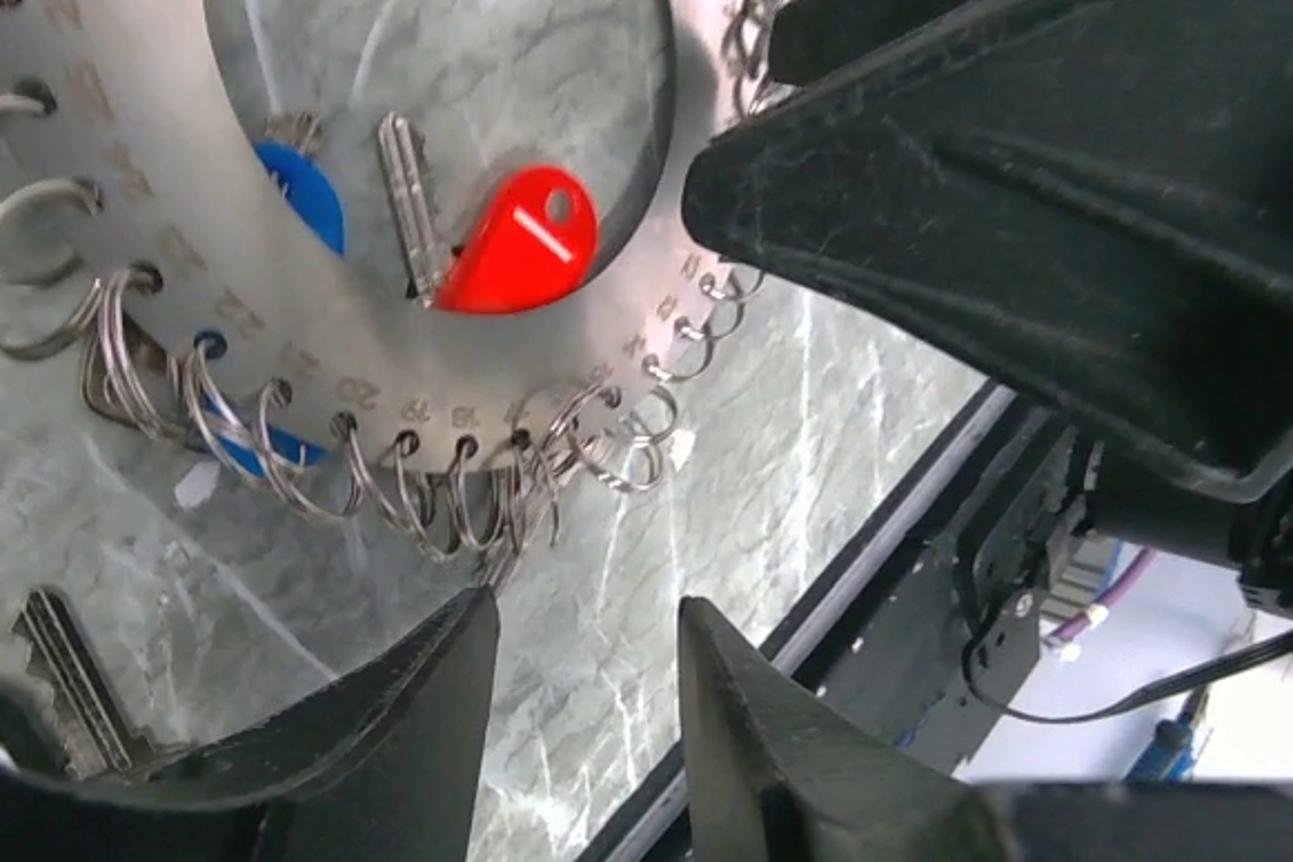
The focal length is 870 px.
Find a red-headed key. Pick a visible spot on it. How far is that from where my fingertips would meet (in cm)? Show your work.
Where the fingertips would meet: pixel (583, 610), depth ≈ 14.9 cm
Red-headed key: pixel (528, 255), depth ≈ 15.3 cm
Ahead = object depth - fingertip depth = 15.3 - 14.9 = 0.4 cm
Right of the fingertips ≈ -1.0 cm
Down from the fingertips ≈ -6.2 cm
Total distance = sqrt(ahead^2 + right^2 + down^2) = sqrt(0.4^2 + (-1.0)^2 + (-6.2)^2) = 6.3 cm
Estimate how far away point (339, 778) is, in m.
0.072
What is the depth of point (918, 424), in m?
0.274
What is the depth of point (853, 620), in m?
0.284
